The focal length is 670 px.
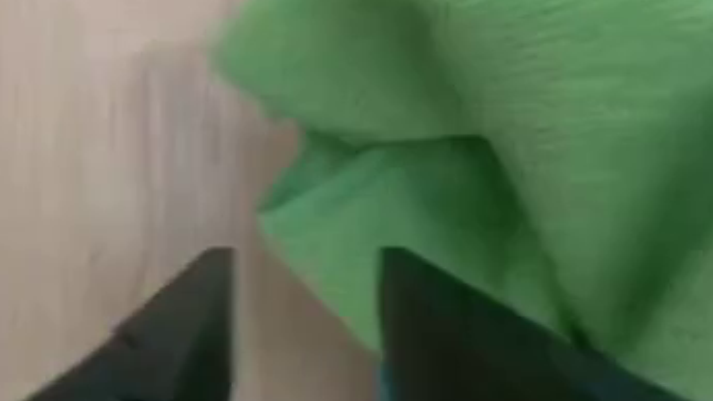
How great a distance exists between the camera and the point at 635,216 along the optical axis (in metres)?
0.14

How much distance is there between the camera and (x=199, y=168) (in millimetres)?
200

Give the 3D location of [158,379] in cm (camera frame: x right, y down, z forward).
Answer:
(-1.9, 1.7, 6.3)

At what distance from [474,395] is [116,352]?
40mm

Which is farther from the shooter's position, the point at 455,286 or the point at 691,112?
the point at 691,112

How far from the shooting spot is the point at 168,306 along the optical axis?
0.262 ft

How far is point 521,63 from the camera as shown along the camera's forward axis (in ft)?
0.44

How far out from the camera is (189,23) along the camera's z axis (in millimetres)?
203

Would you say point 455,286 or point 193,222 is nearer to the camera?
point 455,286

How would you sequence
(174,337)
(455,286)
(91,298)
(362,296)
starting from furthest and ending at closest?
(91,298) > (362,296) > (455,286) > (174,337)

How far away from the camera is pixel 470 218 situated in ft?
0.51

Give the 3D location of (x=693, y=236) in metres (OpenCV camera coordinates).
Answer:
(0.063, 0.007, 0.141)

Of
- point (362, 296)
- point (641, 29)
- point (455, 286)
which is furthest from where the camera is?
point (362, 296)

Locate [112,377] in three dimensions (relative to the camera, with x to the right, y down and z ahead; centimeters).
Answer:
(-2.3, 1.7, 6.2)

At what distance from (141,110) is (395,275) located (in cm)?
12.5

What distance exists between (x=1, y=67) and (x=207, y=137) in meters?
0.07

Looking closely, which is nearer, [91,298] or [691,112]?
[691,112]

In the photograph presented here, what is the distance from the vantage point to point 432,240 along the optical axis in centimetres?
15.4

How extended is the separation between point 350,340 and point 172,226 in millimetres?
64

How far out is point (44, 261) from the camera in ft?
0.61

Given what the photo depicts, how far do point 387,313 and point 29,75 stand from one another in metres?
0.14

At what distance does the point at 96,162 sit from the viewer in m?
0.19

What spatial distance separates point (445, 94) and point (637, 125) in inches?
1.44
